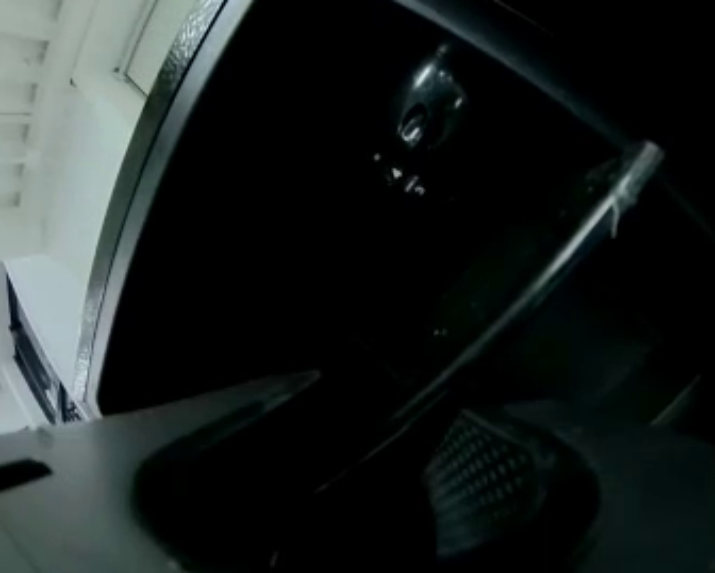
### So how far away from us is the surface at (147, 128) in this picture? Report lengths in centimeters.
About 11.5 centimeters from the camera.

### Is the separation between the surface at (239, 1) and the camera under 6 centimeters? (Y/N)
N.

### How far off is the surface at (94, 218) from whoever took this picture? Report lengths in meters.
1.247 meters, roughly.

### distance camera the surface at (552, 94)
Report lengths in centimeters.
The surface at (552, 94) sits about 7.1 centimeters away.

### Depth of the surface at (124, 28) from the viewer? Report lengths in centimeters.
Looks like 102.0 centimeters.

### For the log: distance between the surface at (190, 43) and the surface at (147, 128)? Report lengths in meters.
Close to 0.042 meters.

